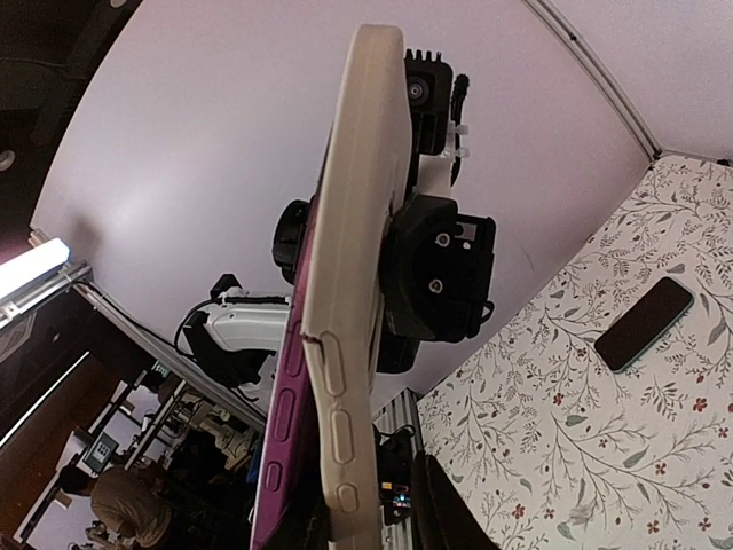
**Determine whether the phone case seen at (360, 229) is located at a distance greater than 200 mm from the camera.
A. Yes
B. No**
B

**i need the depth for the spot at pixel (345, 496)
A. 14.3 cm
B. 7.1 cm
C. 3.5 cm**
B

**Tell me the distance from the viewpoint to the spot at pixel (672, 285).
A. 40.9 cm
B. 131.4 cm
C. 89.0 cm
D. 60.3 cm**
A

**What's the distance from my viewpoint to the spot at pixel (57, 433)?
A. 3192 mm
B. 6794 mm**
A

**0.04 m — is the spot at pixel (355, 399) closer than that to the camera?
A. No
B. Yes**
A

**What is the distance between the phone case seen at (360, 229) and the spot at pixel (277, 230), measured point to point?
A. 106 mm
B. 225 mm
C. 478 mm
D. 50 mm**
B

